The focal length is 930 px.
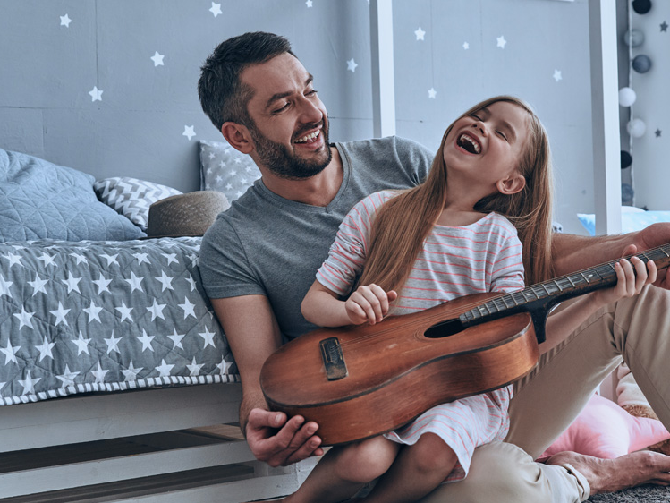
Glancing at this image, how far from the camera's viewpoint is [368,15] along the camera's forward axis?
3184 millimetres

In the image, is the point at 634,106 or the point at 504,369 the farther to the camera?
the point at 634,106

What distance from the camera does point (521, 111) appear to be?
4.81 feet

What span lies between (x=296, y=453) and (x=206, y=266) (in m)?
0.41

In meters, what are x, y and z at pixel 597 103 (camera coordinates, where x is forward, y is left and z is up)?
(2.03, -0.57, 0.32)

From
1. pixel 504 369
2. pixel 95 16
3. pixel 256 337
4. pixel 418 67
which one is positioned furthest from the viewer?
pixel 418 67

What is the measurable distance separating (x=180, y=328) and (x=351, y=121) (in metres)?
1.71

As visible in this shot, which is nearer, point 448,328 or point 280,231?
point 448,328

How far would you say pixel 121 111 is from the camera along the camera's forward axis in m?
2.73

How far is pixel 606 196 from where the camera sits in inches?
80.0

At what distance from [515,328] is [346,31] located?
205cm

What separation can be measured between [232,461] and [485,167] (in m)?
0.69

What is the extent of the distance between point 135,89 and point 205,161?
0.29 meters

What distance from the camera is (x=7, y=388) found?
1421 mm

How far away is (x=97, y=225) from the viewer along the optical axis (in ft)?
7.64

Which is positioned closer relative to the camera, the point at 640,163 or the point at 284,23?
the point at 284,23

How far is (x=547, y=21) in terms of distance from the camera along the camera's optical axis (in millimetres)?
3645

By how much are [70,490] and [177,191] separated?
1116mm

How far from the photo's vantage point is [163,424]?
1.63m

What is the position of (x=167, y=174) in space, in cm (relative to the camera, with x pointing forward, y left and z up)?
(281, 50, 23)

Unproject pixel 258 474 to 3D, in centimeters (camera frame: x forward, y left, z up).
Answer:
(170, 14, -41)

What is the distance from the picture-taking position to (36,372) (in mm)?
1451

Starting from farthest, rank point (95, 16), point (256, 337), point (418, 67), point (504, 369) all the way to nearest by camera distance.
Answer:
point (418, 67), point (95, 16), point (256, 337), point (504, 369)
